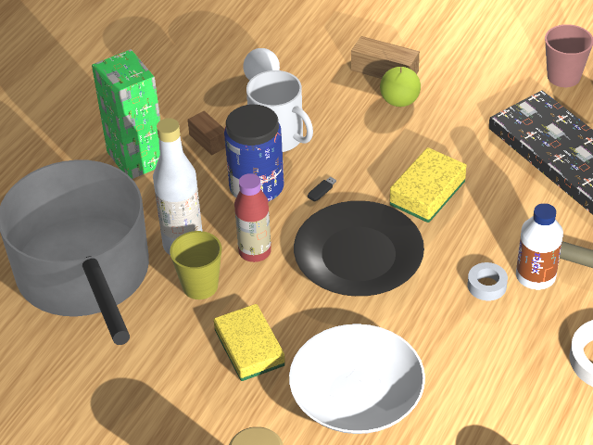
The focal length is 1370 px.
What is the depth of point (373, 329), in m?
1.834
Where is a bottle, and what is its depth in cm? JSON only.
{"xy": [252, 220], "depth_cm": 191.1}
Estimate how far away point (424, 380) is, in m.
1.769
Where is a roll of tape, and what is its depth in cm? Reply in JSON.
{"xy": [488, 273], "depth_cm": 193.3}
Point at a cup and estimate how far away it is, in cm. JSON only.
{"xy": [197, 263], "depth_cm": 194.7}
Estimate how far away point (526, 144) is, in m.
2.092
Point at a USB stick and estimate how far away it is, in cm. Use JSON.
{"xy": [321, 189], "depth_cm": 206.2}
